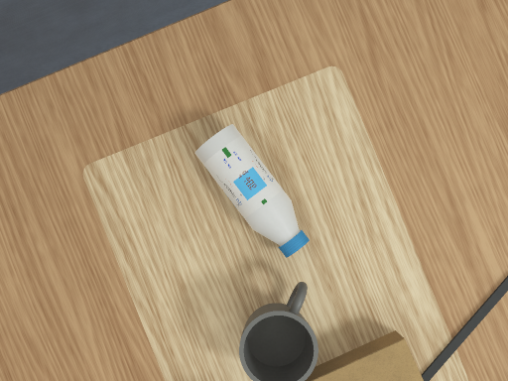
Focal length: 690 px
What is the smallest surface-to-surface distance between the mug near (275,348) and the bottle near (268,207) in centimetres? 3 centimetres.
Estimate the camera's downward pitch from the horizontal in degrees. 89°.
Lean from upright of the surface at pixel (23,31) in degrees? 0°.
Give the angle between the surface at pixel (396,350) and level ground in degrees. 0°.
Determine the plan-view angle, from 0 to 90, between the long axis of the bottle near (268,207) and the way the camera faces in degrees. 36°.
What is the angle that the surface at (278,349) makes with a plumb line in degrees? 90°.
